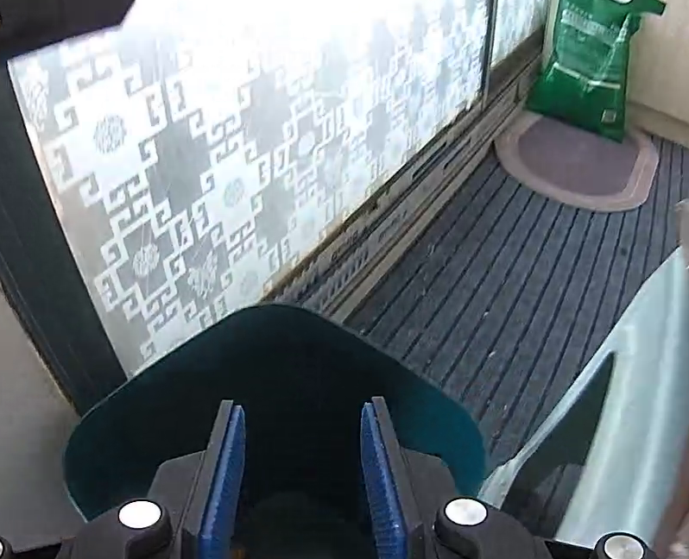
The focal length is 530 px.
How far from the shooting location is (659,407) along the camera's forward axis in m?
0.169

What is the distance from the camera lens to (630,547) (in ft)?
0.224

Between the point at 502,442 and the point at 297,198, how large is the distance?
0.385 m

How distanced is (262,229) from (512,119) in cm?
90.0

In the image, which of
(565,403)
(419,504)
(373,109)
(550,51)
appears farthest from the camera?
(550,51)

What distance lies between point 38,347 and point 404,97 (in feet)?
1.899

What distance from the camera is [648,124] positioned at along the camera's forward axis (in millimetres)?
1247

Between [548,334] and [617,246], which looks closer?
[548,334]

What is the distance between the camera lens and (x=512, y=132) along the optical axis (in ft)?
3.867

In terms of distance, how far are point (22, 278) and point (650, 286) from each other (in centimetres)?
37.6

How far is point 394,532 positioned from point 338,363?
318mm

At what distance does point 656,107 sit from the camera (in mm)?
1206

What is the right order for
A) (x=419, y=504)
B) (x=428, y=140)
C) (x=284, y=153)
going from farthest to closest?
(x=428, y=140)
(x=284, y=153)
(x=419, y=504)

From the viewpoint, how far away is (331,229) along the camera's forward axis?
2.245 ft

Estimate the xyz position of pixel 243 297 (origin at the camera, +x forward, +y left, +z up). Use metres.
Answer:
(0.566, 0.108, -0.019)

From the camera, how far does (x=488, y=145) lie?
3.626 ft

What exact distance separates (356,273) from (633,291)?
0.481m

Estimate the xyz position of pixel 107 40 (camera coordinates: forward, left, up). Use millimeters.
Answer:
(297, 152, 157)

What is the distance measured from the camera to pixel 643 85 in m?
1.190

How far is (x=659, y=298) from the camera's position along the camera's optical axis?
0.775 feet

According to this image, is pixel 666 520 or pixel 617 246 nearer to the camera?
pixel 666 520

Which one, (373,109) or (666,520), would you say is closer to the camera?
(666,520)

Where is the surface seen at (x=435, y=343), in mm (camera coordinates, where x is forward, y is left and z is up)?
(735, -128, -90)
